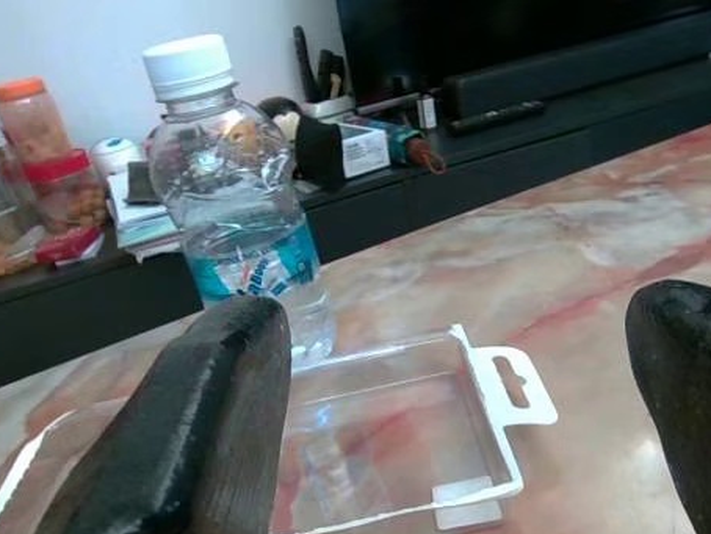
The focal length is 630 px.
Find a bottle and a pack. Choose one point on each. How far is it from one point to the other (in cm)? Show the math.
Bottle: at (243, 204), depth ≈ 23.4 cm
Pack: at (359, 448), depth ≈ 22.9 cm
Gap in the image plane ≈ 10.0 cm
Depth gap = 23.4 - 22.9 = 0.5 cm
Straight-line distance = √(gap in the image plane² + depth gap²) = √(10.0² + 0.5²) = 10.0 cm
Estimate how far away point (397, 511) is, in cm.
20.1
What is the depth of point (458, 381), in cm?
25.2
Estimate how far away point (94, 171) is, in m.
1.054
